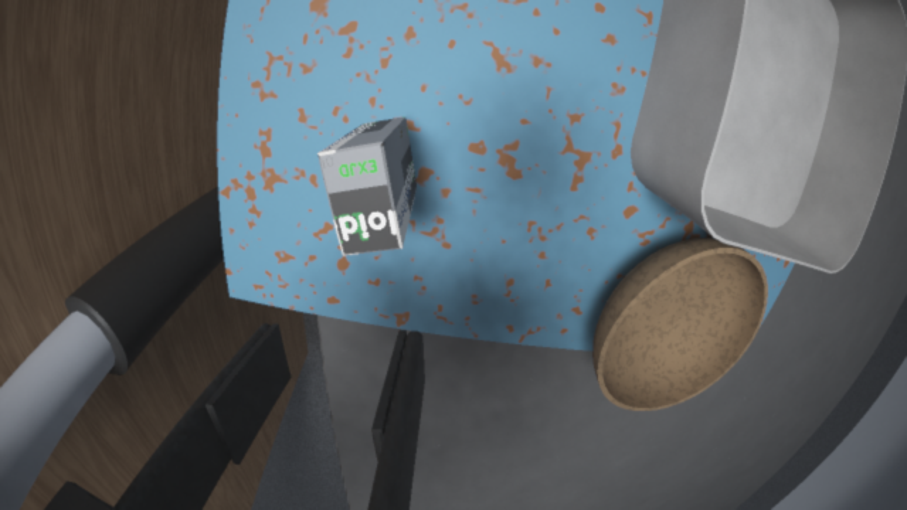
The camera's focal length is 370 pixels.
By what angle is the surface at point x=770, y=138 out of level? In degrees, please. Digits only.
0
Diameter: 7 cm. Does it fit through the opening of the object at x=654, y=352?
yes
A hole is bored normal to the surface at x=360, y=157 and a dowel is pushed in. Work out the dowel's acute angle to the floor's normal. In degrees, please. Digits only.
0
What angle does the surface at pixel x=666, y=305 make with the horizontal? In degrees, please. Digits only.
0
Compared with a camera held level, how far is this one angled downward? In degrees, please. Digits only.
62
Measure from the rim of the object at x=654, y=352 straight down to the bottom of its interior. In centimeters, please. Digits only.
4
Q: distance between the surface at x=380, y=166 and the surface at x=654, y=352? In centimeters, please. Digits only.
23
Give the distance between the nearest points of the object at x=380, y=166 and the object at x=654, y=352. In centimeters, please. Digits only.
11
